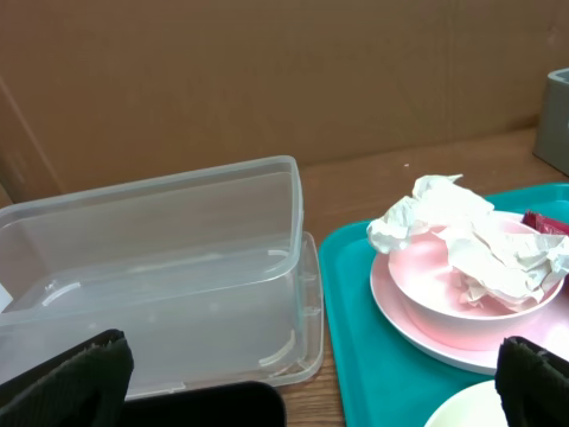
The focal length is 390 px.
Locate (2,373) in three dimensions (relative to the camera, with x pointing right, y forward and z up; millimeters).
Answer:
(-202, 292, -115)

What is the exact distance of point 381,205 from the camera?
0.464 meters

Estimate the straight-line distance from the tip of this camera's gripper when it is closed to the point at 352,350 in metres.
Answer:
0.210

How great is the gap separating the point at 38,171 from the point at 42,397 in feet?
2.318

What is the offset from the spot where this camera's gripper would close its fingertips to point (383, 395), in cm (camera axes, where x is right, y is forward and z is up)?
(5.9, 15.5, -8.7)

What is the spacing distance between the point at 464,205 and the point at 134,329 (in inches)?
9.87

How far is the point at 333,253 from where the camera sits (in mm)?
393

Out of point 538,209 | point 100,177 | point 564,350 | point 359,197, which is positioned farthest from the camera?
point 100,177

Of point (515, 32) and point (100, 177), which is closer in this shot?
point (515, 32)

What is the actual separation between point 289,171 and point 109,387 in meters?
0.297

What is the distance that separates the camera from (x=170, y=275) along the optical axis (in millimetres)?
428

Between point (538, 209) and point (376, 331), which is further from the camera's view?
point (538, 209)

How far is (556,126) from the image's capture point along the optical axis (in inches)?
17.27

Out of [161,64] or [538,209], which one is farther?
[161,64]

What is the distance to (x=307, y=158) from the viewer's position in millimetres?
620

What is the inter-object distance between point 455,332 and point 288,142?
426 millimetres

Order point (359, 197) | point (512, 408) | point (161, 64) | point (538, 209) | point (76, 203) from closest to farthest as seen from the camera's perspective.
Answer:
point (512, 408), point (538, 209), point (76, 203), point (359, 197), point (161, 64)

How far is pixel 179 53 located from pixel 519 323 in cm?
52.7

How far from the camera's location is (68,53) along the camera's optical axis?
0.565 metres

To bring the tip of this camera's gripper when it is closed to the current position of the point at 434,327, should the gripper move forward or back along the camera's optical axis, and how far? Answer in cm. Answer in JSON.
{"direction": "forward", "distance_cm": 15.4}

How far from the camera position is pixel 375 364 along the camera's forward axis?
10.72 inches

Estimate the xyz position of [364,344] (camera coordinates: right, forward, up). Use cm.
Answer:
(6.2, 29.0, -10.0)

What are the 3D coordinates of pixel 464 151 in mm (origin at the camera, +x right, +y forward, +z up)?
(266, 549, 92)

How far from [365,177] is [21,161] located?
0.557m

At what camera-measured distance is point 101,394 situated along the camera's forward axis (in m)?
0.086

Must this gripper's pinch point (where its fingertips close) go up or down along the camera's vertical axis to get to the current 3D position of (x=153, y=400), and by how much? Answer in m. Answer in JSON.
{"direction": "down", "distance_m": 0.082}

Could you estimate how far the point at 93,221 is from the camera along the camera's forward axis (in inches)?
16.89
